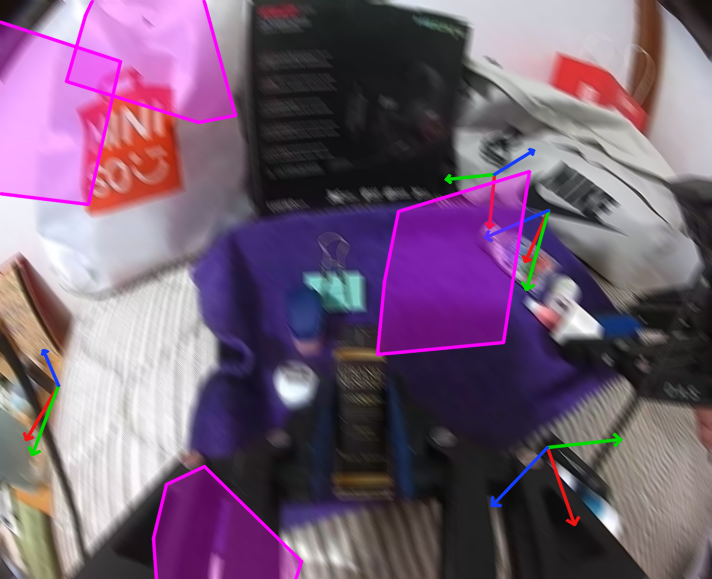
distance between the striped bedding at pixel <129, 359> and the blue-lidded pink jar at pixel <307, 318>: 6.2 inches
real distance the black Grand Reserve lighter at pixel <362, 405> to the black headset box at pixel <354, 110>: 9.9 inches
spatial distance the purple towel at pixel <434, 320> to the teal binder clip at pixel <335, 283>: 3.1 inches
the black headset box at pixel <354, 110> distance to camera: 9.3 inches
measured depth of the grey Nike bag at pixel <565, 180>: 9.7 inches
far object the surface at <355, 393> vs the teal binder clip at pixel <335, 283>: The teal binder clip at pixel <335, 283>
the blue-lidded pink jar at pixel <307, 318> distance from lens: 6.5 inches
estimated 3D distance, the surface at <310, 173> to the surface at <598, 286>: 12.3 inches
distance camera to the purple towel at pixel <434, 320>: 8.3 inches
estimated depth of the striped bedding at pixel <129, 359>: 6.8 inches
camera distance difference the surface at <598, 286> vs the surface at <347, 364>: 3.5 inches
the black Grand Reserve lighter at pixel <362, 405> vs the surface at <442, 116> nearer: The black Grand Reserve lighter at pixel <362, 405>
